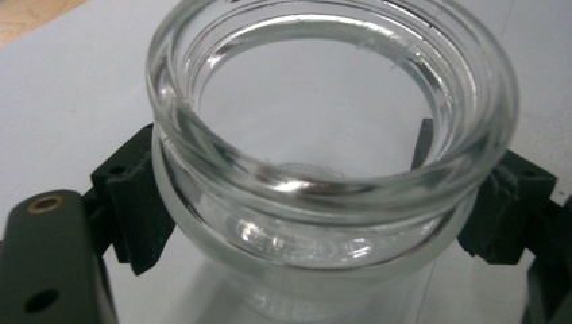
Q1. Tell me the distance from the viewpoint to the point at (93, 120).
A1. Close to 6.7 in.

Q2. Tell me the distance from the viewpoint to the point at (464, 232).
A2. Close to 3.3 in.

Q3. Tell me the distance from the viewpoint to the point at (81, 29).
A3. Close to 8.4 in.

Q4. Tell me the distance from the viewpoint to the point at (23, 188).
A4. Close to 5.7 in.

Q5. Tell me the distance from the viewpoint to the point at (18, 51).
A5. Close to 7.9 in.

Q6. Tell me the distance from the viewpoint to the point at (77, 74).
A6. Close to 7.5 in.

